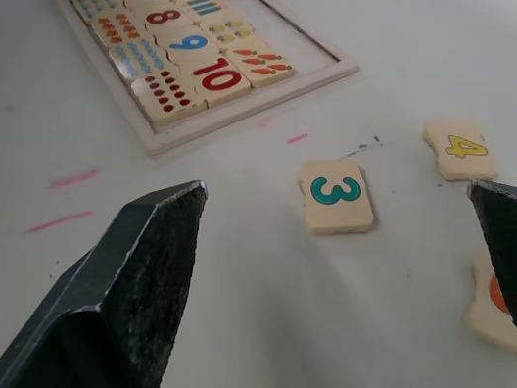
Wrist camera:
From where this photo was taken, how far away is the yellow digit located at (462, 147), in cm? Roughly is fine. 18 centimetres
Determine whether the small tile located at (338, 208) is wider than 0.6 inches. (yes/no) Yes
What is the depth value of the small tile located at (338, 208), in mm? 157 millimetres
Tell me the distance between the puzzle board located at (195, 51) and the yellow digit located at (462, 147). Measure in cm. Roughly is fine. 16 centimetres
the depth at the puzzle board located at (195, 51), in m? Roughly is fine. 0.22 metres
